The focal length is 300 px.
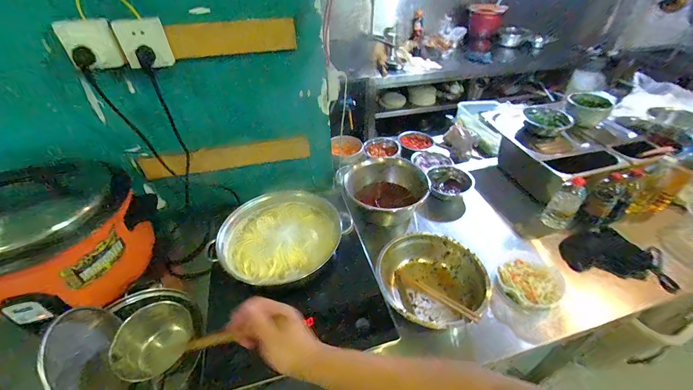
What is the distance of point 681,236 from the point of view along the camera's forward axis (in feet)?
3.024

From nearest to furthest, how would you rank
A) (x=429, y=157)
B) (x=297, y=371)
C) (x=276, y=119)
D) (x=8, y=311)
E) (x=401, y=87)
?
(x=297, y=371) → (x=8, y=311) → (x=276, y=119) → (x=429, y=157) → (x=401, y=87)

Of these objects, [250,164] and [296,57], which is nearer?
[296,57]

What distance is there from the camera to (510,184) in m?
1.084

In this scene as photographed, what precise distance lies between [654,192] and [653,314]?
395 millimetres

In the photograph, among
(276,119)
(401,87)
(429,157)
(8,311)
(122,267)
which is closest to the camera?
(8,311)

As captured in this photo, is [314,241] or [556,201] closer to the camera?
[314,241]

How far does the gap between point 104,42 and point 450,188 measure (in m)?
1.016

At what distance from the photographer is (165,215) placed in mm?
890

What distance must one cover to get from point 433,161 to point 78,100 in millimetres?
1157

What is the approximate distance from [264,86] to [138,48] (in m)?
0.291

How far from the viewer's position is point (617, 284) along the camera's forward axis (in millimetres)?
816

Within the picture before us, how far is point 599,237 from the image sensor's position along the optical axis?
0.898 metres

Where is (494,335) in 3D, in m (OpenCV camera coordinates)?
(0.369, 0.349, 0.752)

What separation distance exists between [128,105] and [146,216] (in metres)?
0.305

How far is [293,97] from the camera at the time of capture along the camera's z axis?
2.784 feet

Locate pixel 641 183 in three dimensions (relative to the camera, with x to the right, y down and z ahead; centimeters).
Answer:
(91.8, -3.7, 93.9)

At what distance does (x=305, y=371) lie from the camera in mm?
411

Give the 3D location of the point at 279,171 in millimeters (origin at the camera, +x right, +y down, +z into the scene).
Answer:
(-211, -73, 958)

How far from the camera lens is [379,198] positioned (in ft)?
3.312

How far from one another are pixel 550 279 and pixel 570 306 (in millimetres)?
333

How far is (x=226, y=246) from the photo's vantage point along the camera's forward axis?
679 mm
